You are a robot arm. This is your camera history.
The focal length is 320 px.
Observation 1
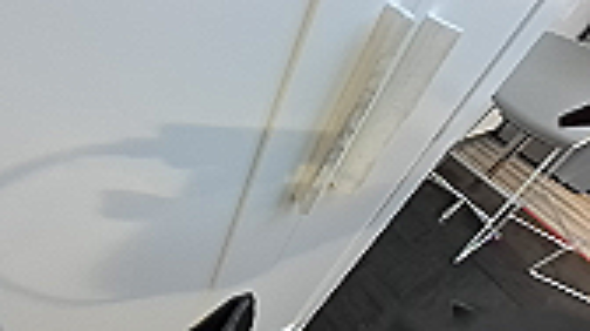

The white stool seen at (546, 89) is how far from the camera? approx. 129.9 centimeters
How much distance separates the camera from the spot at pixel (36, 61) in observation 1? approx. 14.3 centimeters
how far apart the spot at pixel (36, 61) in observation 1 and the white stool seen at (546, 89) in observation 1 approx. 167.6 centimeters
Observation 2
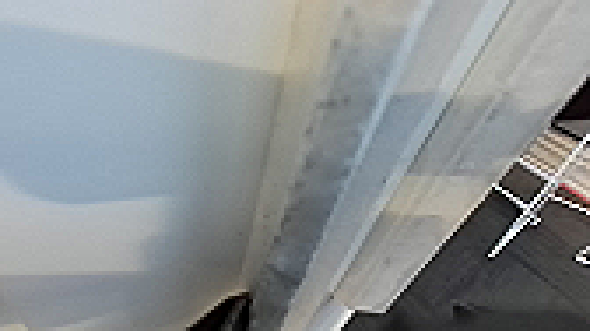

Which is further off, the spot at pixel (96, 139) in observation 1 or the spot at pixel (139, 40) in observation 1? the spot at pixel (96, 139) in observation 1
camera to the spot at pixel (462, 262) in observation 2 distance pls approx. 147.1 centimeters
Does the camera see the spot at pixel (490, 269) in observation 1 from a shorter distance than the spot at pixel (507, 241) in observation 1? yes
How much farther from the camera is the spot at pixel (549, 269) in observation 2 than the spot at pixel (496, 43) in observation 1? 111.6 centimeters
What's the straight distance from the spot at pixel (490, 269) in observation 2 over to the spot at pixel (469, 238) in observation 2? approx. 18.5 centimeters
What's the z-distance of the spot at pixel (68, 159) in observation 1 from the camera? approx. 18.9 centimeters
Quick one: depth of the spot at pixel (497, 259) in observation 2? approx. 153.7 centimeters
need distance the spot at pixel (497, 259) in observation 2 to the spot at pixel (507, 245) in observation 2 approx. 16.8 centimeters
